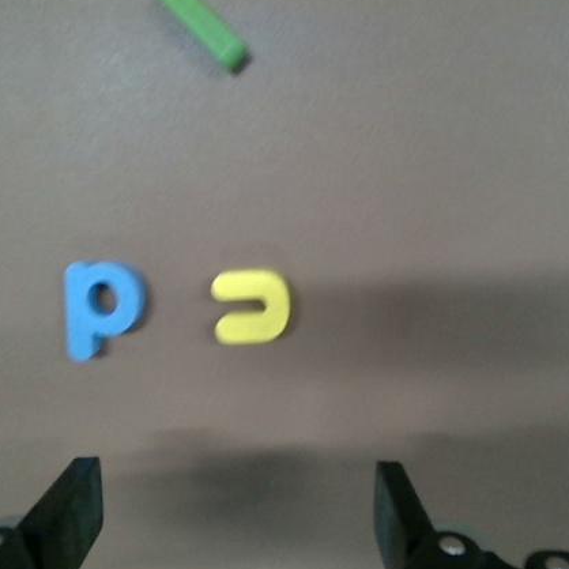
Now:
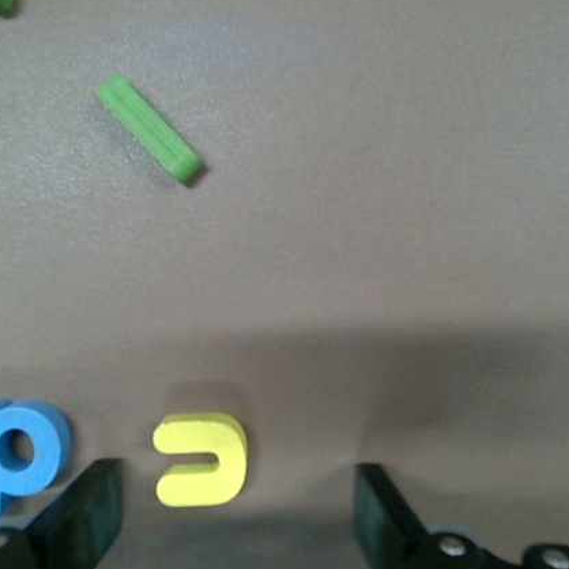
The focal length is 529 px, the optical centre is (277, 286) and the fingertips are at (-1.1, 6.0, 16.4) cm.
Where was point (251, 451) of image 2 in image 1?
[294, 298]
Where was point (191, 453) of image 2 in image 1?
[243, 300]
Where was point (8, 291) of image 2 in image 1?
[88, 172]
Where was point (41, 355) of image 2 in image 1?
[118, 223]
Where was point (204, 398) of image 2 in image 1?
[253, 255]
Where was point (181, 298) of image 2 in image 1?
[231, 173]
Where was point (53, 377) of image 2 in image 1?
[129, 242]
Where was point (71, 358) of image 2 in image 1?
[143, 225]
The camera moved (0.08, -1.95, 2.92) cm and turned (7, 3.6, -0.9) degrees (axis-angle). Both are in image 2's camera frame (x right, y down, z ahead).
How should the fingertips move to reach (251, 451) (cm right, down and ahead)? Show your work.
Match in image 1: (294, 298)
Lens distortion: small
With the camera's turn undone = (294, 298) rotated by (-7, -3.6, 0.9) degrees = (260, 363)
Shift in y = 363 - 451 = -88 px
Pixels from centre = 363 - 286 = 77 px
Depth = (focal length × move down - pixels from centre × move ahead) / shift = (529 × (-1.95) - 77 × 2.92) / (-88) = (-1031.55 - 224.84) / (-88) = -1256.39 / (-88) = 14.3 cm
Right of the camera = (x - centre x) × depth / focal length = (251 - 277) × 14.3 / 529 = -0.7 cm
Down from the camera = (y - centre y) × depth / focal length = (451 - 286) × 14.3 / 529 = 4.5 cm
Offset = (right, down, depth) - fingertips = (-0.7, 4.5, 14.3) - (-1.1, 6.0, 16.4) = (0.4, -1.5, -2.1) cm
Between the fingers? maybe
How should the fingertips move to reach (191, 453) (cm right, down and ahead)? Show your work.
Match in image 1: (243, 300)
Lens distortion: small
With the camera's turn undone = (243, 300) rotated by (-7, -3.6, 0.9) degrees = (208, 365)
Shift in y = 365 - 453 = -88 px
Pixels from centre = 365 - 286 = 79 px
Depth = (focal length × move down - pixels from centre × move ahead) / shift = (529 × (-1.95) - 79 × 2.92) / (-88) = (-1031.55 - 230.68) / (-88) = -1262.23 / (-88) = 14.3 cm
Right of the camera = (x - centre x) × depth / focal length = (191 - 277) × 14.3 / 529 = -2.3 cm
Down from the camera = (y - centre y) × depth / focal length = (453 - 286) × 14.3 / 529 = 4.5 cm
Offset = (right, down, depth) - fingertips = (-2.3, 4.5, 14.3) - (-1.1, 6.0, 16.4) = (-1.2, -1.5, -2.1) cm
Between the fingers? maybe
